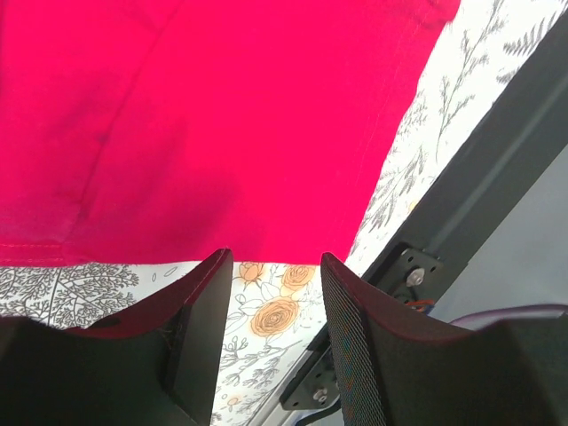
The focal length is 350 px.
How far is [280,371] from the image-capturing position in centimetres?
30.6

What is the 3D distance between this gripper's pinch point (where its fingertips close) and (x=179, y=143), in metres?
0.071

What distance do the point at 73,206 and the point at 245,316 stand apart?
140 mm

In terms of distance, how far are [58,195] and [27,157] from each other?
2.0 centimetres

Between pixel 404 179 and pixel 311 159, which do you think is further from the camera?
pixel 404 179

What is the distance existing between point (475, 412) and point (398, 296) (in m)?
0.294

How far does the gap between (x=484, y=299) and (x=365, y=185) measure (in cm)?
28.7

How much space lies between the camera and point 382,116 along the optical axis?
0.686ft

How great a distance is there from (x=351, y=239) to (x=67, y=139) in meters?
0.183

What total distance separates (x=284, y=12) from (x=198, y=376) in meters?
0.151

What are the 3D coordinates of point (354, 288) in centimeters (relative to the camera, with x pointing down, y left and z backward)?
(2.1, -2.2, -9.9)

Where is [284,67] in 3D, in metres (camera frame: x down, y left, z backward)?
(-0.072, -0.004, -0.170)

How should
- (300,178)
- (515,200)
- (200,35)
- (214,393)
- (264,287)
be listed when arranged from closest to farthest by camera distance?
(214,393)
(200,35)
(300,178)
(264,287)
(515,200)

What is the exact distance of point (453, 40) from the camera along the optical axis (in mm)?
204

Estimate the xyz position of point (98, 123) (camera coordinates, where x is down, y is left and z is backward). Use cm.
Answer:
(-3.9, 7.5, -14.6)

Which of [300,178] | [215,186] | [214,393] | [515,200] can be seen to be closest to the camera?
[214,393]

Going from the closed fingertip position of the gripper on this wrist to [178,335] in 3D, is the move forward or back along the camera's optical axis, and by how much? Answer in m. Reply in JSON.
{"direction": "back", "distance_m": 0.075}

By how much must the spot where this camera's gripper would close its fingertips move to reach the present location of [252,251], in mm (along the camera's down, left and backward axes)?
(4, 14, -71)

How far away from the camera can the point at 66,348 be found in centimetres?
4.1

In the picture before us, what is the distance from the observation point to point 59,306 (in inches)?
7.30

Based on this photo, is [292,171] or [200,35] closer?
[200,35]

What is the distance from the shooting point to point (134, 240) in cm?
18.0

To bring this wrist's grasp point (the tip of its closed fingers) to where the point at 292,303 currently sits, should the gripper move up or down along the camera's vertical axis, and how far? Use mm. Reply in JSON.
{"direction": "down", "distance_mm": 49}

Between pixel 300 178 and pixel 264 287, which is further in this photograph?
pixel 264 287

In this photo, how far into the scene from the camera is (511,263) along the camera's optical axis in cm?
39.2

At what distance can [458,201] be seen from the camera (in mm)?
287

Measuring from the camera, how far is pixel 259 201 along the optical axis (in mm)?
203
